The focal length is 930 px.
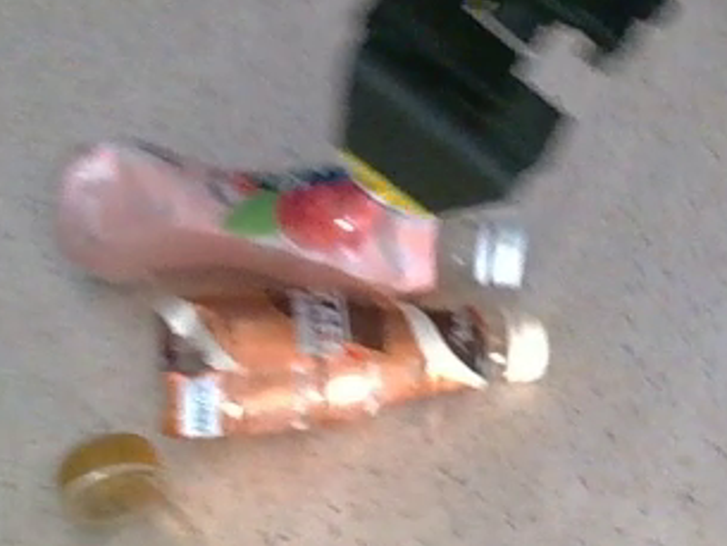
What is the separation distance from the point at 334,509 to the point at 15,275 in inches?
7.84

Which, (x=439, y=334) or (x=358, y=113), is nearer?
(x=358, y=113)

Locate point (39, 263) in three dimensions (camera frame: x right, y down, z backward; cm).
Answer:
(-15.7, -0.4, -46.7)

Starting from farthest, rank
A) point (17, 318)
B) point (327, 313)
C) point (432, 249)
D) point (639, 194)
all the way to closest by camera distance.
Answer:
point (639, 194) > point (17, 318) > point (432, 249) > point (327, 313)

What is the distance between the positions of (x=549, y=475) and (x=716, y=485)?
7.2 centimetres

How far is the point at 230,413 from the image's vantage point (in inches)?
14.30

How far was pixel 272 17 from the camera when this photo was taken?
57.1cm

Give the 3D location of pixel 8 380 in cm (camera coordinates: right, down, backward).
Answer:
(-15.9, 4.9, -42.8)

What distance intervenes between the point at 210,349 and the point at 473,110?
0.525 ft

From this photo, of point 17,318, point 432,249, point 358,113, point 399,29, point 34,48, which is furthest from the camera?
point 34,48

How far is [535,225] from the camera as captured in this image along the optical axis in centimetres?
47.0

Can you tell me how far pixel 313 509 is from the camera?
15.14 inches

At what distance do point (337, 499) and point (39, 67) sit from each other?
1.041 feet

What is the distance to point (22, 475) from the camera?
0.399m

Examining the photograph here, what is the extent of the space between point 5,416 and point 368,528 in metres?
0.168

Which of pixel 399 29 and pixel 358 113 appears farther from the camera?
pixel 358 113

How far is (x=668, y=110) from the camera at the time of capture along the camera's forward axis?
516mm

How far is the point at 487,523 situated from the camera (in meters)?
0.377

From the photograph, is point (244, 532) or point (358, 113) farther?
point (244, 532)

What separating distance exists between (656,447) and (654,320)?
6.7cm

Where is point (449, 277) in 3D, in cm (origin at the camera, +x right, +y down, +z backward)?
(3.9, 0.2, -41.1)

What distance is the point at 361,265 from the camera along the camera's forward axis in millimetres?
396

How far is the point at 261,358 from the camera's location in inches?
14.32
